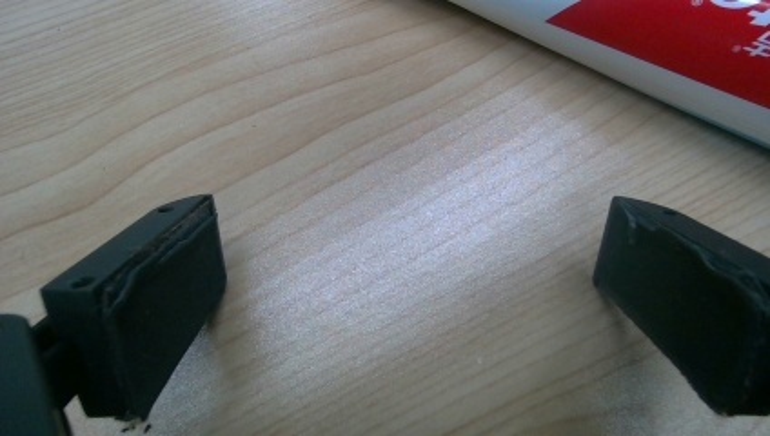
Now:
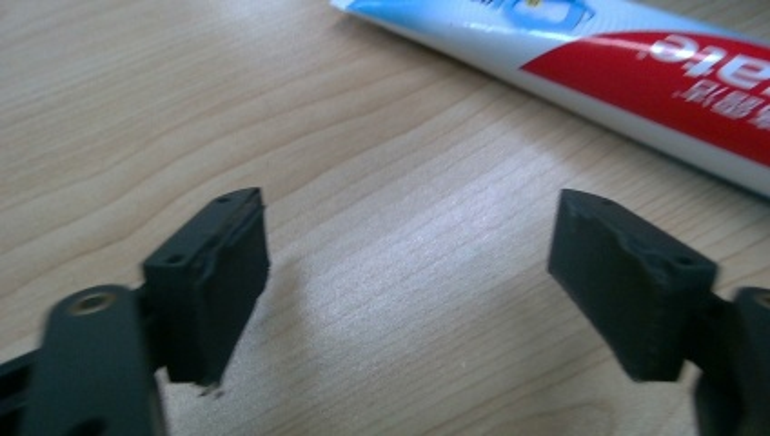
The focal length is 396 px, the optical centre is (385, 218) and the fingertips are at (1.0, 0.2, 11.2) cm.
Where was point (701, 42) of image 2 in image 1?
out of view
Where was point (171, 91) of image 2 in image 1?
[146, 43]
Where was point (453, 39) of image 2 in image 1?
out of view
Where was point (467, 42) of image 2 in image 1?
out of view
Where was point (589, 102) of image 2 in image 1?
[627, 61]
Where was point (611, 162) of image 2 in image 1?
[647, 133]
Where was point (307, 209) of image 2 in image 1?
[299, 179]
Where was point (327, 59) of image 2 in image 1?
[326, 10]
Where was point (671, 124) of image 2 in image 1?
[728, 88]
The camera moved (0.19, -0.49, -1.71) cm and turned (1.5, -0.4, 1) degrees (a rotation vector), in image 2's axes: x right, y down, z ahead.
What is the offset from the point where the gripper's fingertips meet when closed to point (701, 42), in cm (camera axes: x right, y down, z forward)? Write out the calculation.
Same point in image 1: out of view, so can't triangulate
Depth by eye ≈ 11.3 cm
Right of the camera = (x − centre x) × depth ÷ focal length = (701 − 385) × 11.3 ÷ 396 = 9.0 cm
Down from the camera = (y − centre y) × depth ÷ focal length = (42 − 218) × 11.3 ÷ 396 = -5.0 cm
Offset = (right, down, depth) − fingertips = (9.0, -5.0, 11.3) − (1.0, 0.2, 11.2) = (8.0, -5.2, 0.1) cm
Between the fingers? no
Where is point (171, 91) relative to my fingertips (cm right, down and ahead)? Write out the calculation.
Same point in image 1: (146, 43)
Lens distortion: small
Without the rotation = (146, 43) rotated by (-1.5, 0.4, -1) degrees = (149, 60)
Shift in y = 60 − 91 = -31 px
Pixels from centre = 60 − 218 = -158 px
Depth = (focal length × move down − pixels from centre × move ahead) ÷ shift = (396 × (-0.49) − (-158) × (-1.71)) ÷ (-31) = (-194.04 − 270.18) ÷ (-31) = -464.22 ÷ (-31) = 15.0 cm
Right of the camera = (x − centre x) × depth ÷ focal length = (171 − 385) × 15.0 ÷ 396 = -8.1 cm
Down from the camera = (y − centre y) × depth ÷ focal length = (91 − 218) × 15.0 ÷ 396 = -4.8 cm
Offset = (right, down, depth) − fingertips = (-8.1, -4.8, 15.0) − (1.0, 0.2, 11.2) = (-9.1, -5.0, 3.8) cm
Between the fingers? no
